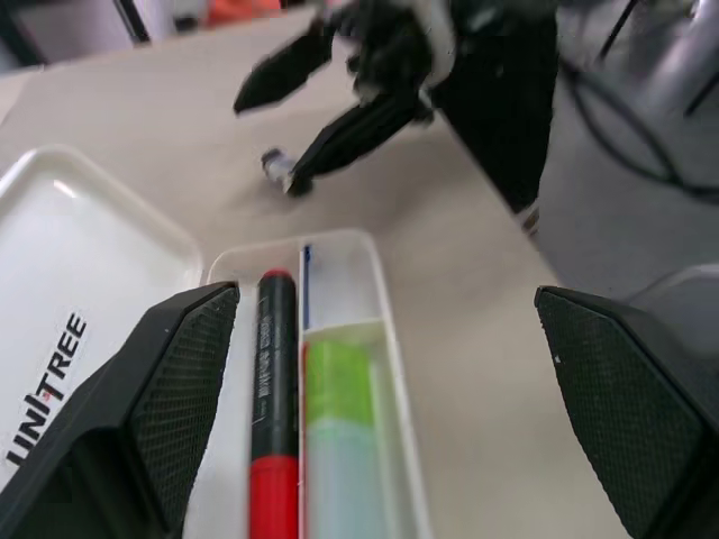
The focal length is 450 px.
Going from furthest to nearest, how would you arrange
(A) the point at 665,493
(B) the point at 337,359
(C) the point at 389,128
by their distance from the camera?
(C) the point at 389,128, (B) the point at 337,359, (A) the point at 665,493

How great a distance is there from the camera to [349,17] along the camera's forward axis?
241 millimetres

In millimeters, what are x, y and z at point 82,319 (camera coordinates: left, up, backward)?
(106, -18, -169)

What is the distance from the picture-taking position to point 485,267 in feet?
0.721

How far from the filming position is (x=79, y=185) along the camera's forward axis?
0.641 ft

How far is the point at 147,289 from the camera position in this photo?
0.205m

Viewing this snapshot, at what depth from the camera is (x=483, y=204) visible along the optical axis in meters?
0.253

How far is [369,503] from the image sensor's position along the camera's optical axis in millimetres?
146

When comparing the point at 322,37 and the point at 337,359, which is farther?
the point at 322,37

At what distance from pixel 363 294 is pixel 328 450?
7.6cm

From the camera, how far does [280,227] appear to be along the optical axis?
26.5 centimetres

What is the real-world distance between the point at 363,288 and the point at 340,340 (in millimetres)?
33

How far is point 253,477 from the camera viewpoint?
0.155 meters

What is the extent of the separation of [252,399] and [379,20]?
190mm

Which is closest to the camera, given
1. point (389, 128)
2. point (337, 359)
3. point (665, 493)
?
point (665, 493)

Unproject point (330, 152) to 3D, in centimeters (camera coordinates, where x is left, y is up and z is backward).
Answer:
(1.5, 6.5, -23.9)

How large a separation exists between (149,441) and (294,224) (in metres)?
0.211

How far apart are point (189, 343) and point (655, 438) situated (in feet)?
0.239

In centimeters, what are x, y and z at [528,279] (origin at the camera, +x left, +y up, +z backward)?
(-8.1, -0.3, -21.3)

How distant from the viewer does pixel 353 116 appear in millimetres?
237

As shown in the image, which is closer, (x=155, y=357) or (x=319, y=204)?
(x=155, y=357)

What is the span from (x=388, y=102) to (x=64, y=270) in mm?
171

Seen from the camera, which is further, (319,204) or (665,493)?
(319,204)
